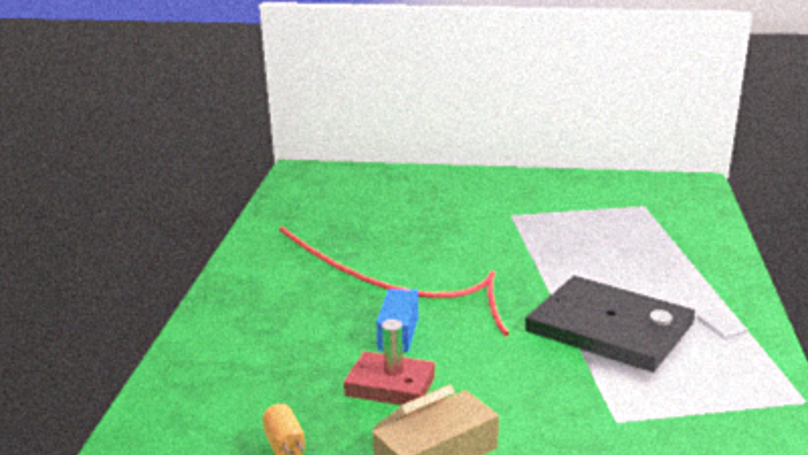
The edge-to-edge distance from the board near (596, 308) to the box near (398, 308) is 5.0 in.
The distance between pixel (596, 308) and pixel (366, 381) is 11.5 in.
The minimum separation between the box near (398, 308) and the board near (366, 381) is 1.2 in.
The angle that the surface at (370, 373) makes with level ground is 0 deg.
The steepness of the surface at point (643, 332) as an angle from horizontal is 1 deg.
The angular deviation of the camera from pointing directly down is 65 deg.
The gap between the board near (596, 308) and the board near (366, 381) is 5.3 in.
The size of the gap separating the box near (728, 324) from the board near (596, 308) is 0.3 in.
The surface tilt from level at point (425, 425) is 0 deg.
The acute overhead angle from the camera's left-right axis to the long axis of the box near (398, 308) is 81 deg.
